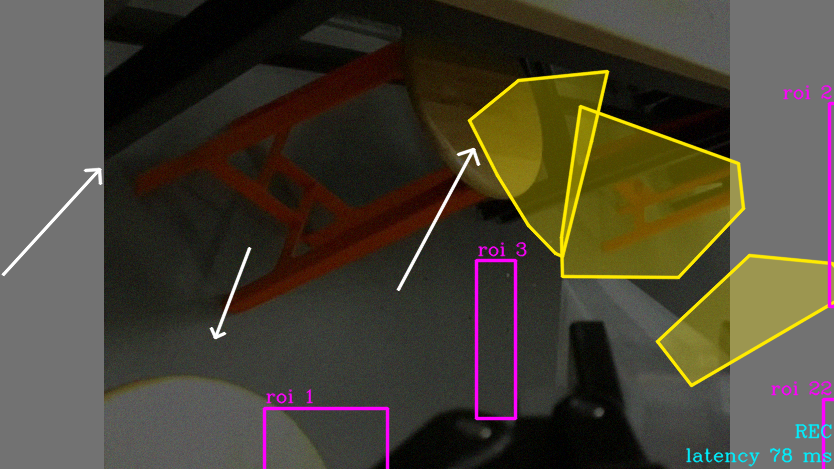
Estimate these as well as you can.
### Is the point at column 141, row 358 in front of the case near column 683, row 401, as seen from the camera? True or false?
False.

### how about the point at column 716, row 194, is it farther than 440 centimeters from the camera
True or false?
False.

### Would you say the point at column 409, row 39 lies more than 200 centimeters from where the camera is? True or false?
False.

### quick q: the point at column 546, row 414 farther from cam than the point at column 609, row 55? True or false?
False.

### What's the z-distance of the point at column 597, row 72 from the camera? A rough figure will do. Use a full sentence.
The point at column 597, row 72 has a depth from the camera of 99 centimeters.

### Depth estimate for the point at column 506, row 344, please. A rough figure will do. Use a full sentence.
Looking through the camera, the point at column 506, row 344 is about 205 centimeters away.

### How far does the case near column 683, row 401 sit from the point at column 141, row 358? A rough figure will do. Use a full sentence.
Between the point at column 141, row 358 and the case near column 683, row 401, the distance is 134 centimeters.

